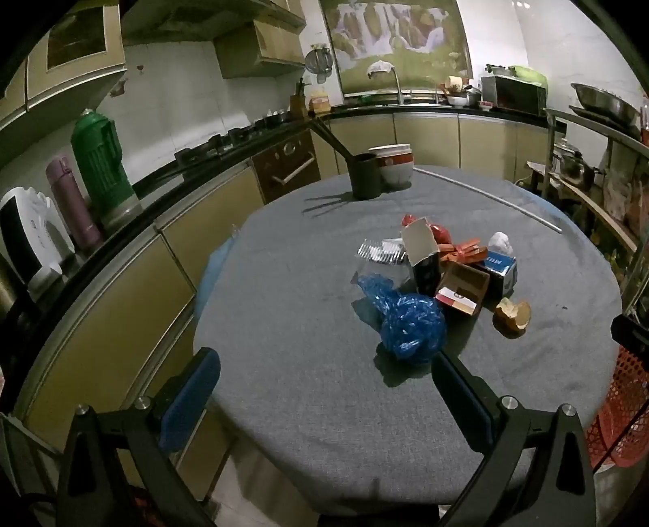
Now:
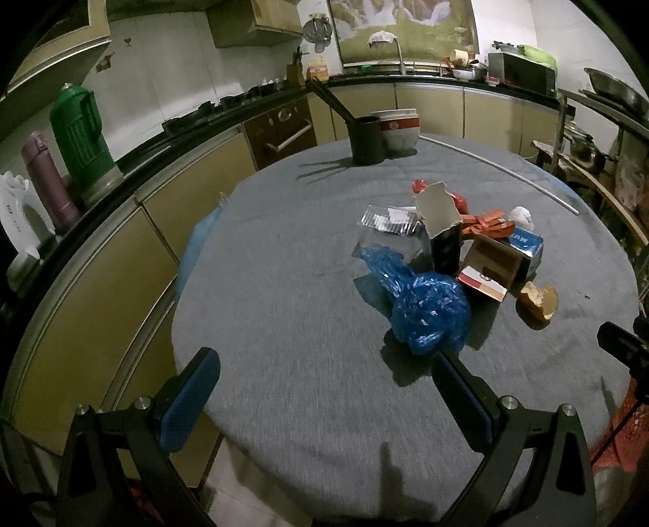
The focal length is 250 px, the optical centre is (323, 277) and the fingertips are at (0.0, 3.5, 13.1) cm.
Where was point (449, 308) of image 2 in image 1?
[425, 321]
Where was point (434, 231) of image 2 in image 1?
[415, 260]
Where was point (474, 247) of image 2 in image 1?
[450, 271]
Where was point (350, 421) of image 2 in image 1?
[348, 417]
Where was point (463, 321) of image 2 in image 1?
[438, 331]
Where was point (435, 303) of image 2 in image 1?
[413, 316]
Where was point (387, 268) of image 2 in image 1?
[379, 292]
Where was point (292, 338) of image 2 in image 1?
[301, 353]
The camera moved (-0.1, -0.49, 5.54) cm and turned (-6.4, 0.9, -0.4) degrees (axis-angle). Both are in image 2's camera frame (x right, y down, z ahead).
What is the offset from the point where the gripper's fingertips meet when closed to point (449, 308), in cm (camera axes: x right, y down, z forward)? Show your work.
Same point in image 1: (425, 321)
Lens distortion: too large to triangulate
Estimated depth ≈ 16.8 cm
Right of the camera ≈ 9.4 cm
Down from the camera ≈ 2.3 cm
Offset = (right, down, depth) − fingertips = (9.4, 2.3, 16.8) − (0.0, 3.5, 13.1) = (9.4, -1.2, 3.7) cm
Between the fingers? no
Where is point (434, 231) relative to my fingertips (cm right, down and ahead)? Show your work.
Same point in image 1: (415, 260)
Lens distortion: too large to triangulate
Estimated depth ≈ 20.7 cm
Right of the camera ≈ 10.0 cm
Down from the camera ≈ -4.2 cm
Offset = (right, down, depth) − fingertips = (10.0, -4.2, 20.7) − (0.0, 3.5, 13.1) = (10.0, -7.7, 7.6) cm
Between the fingers? no
